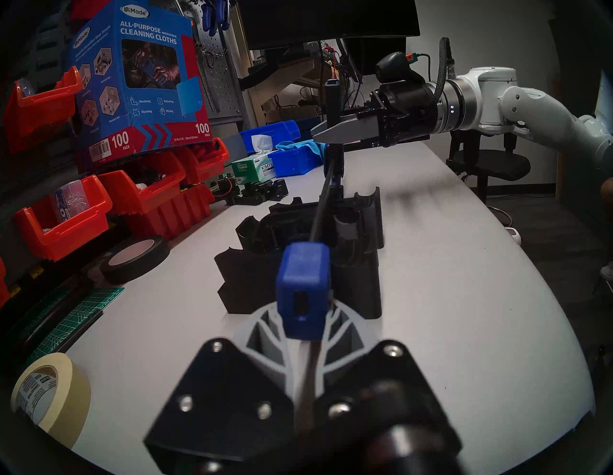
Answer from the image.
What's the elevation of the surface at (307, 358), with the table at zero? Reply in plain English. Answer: Relative to the table, the height of the surface at (307, 358) is 0.0 inches.
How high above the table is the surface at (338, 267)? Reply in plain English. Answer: The surface at (338, 267) is 1.9 inches above the table.
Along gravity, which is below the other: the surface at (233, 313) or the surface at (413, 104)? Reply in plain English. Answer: Of the surface at (233, 313) and the surface at (413, 104), the surface at (233, 313) is lower.
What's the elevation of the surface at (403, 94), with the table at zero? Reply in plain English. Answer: The surface at (403, 94) is 5.9 inches above the table.
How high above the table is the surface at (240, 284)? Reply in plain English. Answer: Measured up from the table, the surface at (240, 284) is at 1.2 inches.
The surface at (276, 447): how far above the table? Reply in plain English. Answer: Relative to the table, the height of the surface at (276, 447) is 3.0 inches.
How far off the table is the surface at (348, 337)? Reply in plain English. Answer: Relative to the table, the height of the surface at (348, 337) is 2.3 inches.
